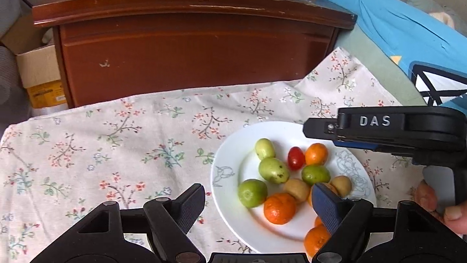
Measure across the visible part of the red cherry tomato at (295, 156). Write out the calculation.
Actual span ≈ 3.0 cm
Edge pixels: (294, 146), (297, 169)
Apparent span = √((297 − 294)² + (169 − 146)²) = 23 px
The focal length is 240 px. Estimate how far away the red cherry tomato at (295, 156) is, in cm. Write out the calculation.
Depth = focal length × actual span / apparent span = 240 × 3.0 / 23 = 31.3 cm
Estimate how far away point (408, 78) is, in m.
0.305
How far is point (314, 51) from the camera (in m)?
0.410
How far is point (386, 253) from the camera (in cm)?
5.8
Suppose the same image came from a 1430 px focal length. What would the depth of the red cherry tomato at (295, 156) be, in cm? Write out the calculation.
Depth = focal length × actual span / apparent span = 1430 × 3.0 / 23 = 186.5 cm
